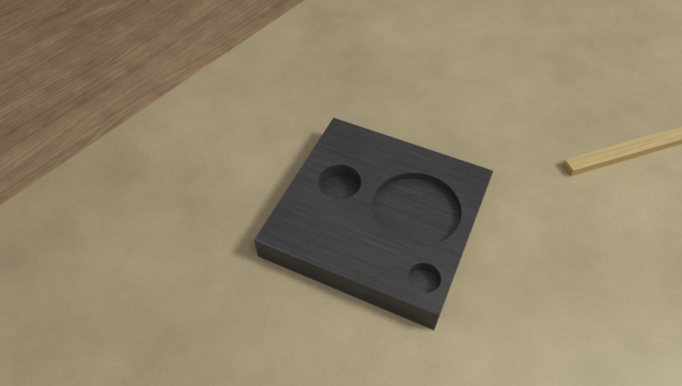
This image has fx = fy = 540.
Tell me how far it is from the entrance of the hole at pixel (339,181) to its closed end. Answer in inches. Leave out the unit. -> 0.4
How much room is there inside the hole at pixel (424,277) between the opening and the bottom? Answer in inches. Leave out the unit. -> 0.3
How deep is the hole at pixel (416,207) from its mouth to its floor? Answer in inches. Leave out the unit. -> 0.2
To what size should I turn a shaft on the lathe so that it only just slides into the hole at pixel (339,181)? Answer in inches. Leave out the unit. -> 1.0
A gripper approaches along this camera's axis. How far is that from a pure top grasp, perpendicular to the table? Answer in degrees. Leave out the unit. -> 36
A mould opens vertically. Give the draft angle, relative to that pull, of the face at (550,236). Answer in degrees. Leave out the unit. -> 90
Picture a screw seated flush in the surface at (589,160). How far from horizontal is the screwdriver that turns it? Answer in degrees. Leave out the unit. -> 89
